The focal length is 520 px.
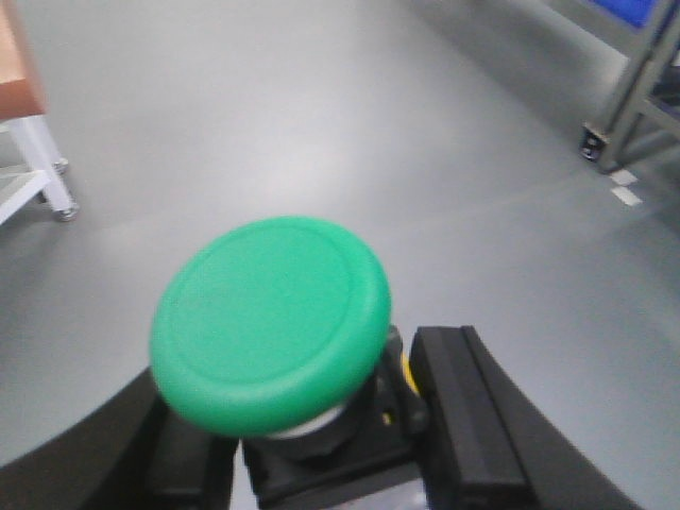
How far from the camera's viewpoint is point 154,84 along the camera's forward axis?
1.85 metres

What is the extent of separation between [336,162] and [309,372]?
154.9cm

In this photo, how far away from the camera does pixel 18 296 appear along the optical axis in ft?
4.21

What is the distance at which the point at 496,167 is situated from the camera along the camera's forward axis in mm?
1604

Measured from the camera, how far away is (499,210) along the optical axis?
58.64 inches

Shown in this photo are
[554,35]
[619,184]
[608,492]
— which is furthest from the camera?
[554,35]

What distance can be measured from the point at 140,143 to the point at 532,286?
1221mm

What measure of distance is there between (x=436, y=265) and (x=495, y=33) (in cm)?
120.5

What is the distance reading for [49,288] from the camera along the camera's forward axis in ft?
4.26

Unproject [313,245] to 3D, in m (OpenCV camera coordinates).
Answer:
(-0.002, 0.002, 0.096)

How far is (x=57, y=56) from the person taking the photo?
6.392 ft

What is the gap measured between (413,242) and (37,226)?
1.02 meters

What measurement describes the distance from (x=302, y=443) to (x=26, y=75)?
3.590ft

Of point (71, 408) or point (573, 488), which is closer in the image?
point (573, 488)

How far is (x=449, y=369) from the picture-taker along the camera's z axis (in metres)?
0.10

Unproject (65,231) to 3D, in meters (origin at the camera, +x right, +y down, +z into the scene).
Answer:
(-0.701, -0.004, 1.417)

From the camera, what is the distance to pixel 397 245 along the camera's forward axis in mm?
1407

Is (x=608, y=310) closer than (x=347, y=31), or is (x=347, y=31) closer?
(x=608, y=310)

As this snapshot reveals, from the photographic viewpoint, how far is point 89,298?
4.209ft

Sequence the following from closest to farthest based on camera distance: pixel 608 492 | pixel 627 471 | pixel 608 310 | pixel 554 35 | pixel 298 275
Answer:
pixel 608 492 → pixel 298 275 → pixel 627 471 → pixel 608 310 → pixel 554 35

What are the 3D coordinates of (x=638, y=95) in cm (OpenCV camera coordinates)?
(81.3, -35.9, 137.0)

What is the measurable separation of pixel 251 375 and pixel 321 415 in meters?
0.01
